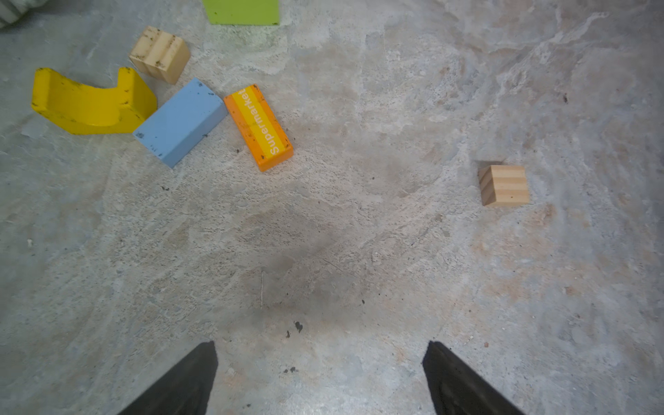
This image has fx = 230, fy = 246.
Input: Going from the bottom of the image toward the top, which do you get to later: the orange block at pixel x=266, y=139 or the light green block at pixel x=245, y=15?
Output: the light green block
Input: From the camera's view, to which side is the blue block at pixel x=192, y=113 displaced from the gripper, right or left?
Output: left
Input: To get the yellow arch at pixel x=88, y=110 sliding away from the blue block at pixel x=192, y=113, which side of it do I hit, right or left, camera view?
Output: right
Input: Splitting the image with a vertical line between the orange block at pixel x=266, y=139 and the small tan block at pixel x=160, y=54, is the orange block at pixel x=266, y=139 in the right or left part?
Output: right
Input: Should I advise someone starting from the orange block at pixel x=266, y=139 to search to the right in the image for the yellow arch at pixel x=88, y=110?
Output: no
